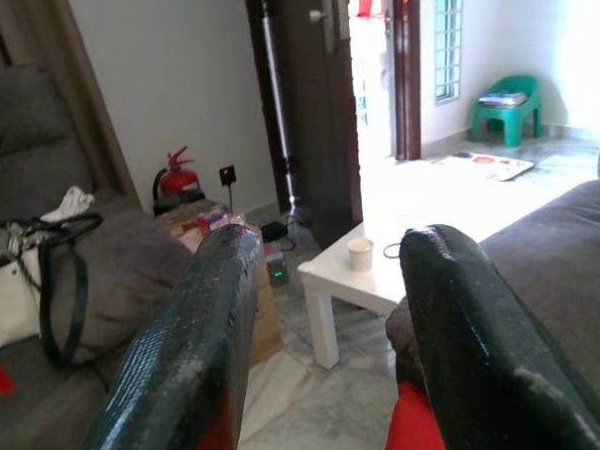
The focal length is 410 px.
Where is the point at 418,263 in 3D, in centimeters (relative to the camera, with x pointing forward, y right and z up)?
(9.0, 2.6, -0.9)

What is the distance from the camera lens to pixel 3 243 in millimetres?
850

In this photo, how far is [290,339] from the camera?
1.298 metres

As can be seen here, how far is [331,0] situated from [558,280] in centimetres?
83.9

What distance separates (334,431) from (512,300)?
1.054 m

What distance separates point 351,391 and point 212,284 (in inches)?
44.21

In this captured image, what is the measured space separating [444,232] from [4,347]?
93.4cm

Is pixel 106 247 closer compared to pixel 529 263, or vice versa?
pixel 529 263

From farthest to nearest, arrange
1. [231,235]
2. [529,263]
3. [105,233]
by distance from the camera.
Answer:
[105,233] → [529,263] → [231,235]

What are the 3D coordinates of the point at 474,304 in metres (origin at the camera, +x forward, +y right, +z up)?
(0.066, 0.028, -0.013)

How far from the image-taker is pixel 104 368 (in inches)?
29.87

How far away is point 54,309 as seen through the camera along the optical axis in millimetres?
755

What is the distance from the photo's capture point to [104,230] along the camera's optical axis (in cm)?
88.9

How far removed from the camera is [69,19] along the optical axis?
1228 millimetres

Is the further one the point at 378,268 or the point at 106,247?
the point at 378,268

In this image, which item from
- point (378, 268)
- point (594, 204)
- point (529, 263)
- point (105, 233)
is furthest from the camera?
point (378, 268)

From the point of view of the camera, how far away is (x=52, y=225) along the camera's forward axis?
94.4cm

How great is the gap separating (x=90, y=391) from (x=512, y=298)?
0.840 m

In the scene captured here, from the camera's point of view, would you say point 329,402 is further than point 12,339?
Yes

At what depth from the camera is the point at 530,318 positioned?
63 millimetres

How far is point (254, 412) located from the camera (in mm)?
1079

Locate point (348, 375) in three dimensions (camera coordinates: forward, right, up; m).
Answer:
(1.142, 0.135, -0.420)

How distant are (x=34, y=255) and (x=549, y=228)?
93.6cm
